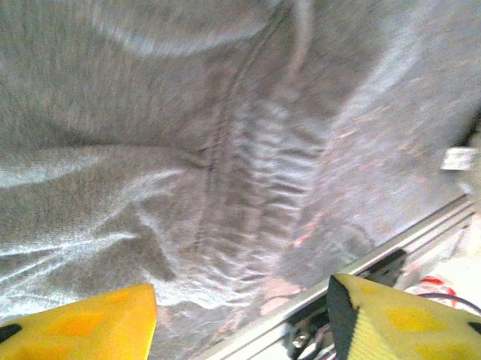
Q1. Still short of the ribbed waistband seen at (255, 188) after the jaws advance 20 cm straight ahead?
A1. no

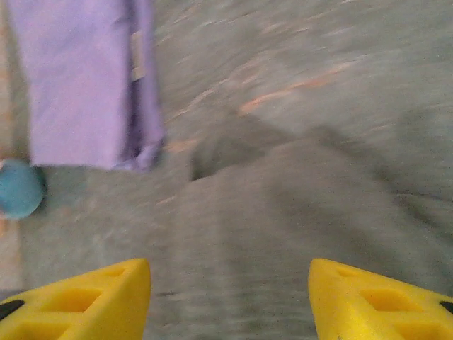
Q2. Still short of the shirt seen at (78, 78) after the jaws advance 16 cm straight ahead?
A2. yes

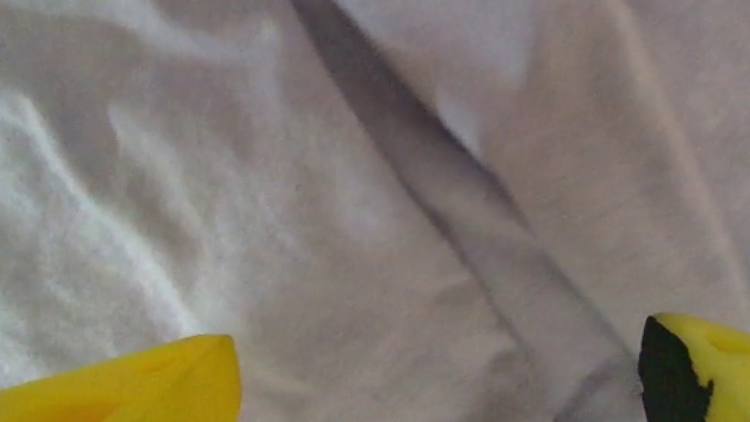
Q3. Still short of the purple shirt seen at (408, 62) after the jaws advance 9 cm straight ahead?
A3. no

